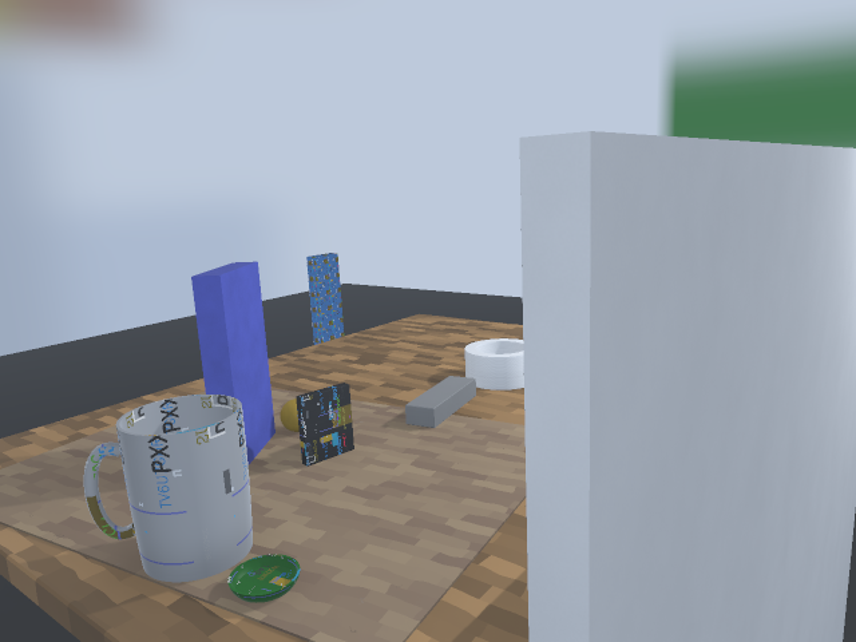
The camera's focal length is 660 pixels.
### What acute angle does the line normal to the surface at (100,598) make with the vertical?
0 deg.

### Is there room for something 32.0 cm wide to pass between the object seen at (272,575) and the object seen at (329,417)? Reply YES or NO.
NO.

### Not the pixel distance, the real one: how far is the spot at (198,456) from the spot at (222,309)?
20.5 cm.

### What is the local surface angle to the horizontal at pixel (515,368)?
90 deg.

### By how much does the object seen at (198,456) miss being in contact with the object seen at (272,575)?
1.5 cm.

